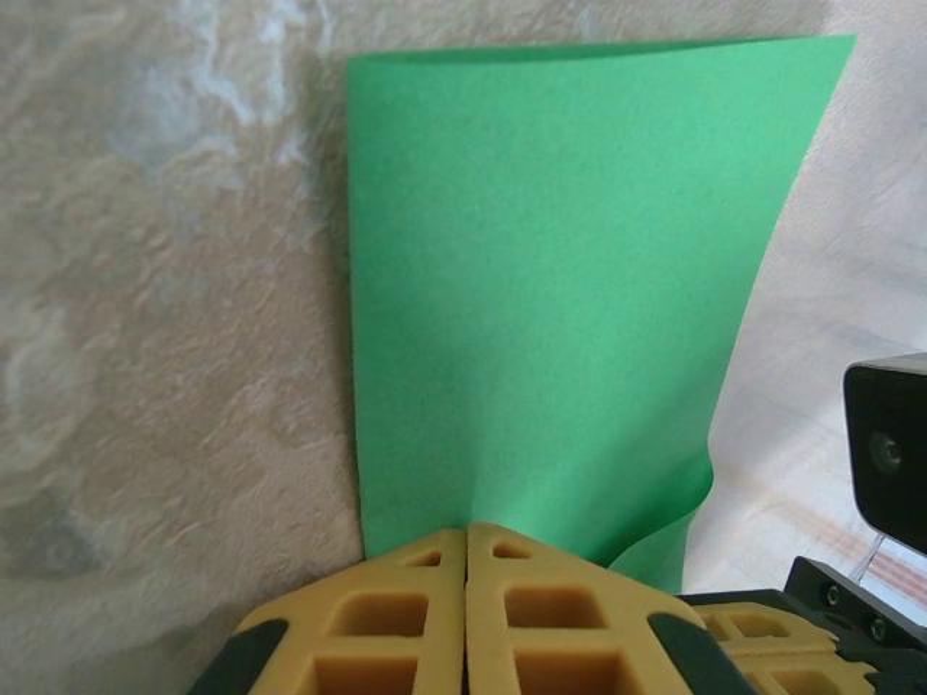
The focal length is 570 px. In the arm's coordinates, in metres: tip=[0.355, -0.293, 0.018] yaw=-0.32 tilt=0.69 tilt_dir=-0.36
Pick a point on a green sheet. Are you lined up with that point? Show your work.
Green sheet: at (565, 206)
Where the gripper would land if lowered straight down: (459, 547)
Gap right in the image ≈ 0.015 m
Gap up in the image ≈ 0.056 m
Image right, in the arm's axes = (cos(yaw), sin(yaw)) = (cos(-0.32), sin(-0.32)) = (0.949, -0.315)
Image up, in the arm's axes = (-sin(yaw), cos(yaw)) = (0.315, 0.949)
Move = gap right · image right + gap up · image up = 0.015 · (0.949, -0.315) + 0.056 · (0.315, 0.949) = (0.032, 0.048) m
New position = tip + move = (0.355, -0.293) + (0.032, 0.048) = (0.387, -0.245) m
Length of the move = √(0.032² + 0.048²) = 0.058 m
Lined up (within 0.02 m)? 0.058 ≥ 0.02, so no
